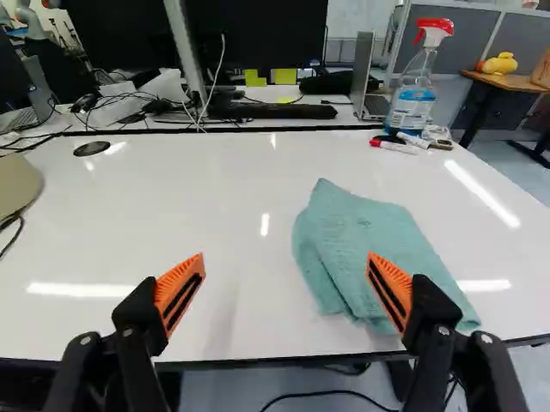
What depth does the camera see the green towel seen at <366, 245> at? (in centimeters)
approx. 27.0 centimeters
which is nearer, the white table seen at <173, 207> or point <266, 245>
point <266, 245>
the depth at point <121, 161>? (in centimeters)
approx. 49.9 centimeters
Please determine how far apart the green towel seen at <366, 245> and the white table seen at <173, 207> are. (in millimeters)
approx. 329 millimeters
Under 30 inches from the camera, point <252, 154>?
yes
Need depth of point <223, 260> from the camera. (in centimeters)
approx. 28.5 centimeters
